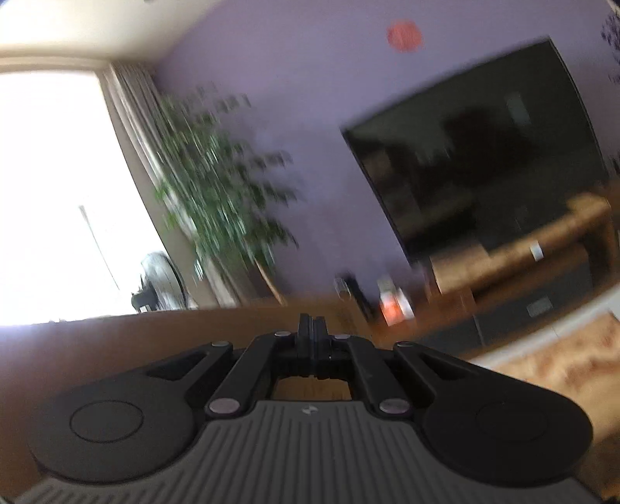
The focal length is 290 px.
[request] distance from camera to the spot at pixel [313, 462]? Measure in m. Just the number.
[reply] 0.04
[request] What's the z-distance of the spot at pixel [310, 41] from the camera? Measure in m. Just the number.
[reply] 1.24
[request] Ranking the spot at pixel [245, 244] and the spot at pixel [233, 154] by distance from the camera, which comes out farther?
[reply] spot at pixel [233, 154]
[request] Identify whichever of the spot at pixel [346, 236] and the spot at pixel [457, 185] lies farther from the camera.
[reply] spot at pixel [346, 236]
